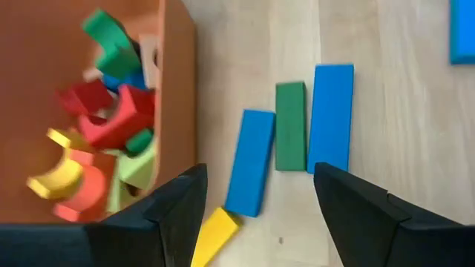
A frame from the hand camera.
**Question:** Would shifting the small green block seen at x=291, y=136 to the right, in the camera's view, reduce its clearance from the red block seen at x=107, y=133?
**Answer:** no

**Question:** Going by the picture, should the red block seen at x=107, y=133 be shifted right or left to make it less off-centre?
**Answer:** right

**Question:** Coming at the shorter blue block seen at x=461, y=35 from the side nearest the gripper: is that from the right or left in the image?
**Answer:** left

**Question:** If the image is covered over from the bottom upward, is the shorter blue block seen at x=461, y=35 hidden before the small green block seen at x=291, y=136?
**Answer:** no

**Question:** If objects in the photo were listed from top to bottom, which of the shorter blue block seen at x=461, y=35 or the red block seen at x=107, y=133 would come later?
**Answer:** the red block

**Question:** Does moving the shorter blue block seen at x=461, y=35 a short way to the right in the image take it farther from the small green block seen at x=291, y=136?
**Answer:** yes

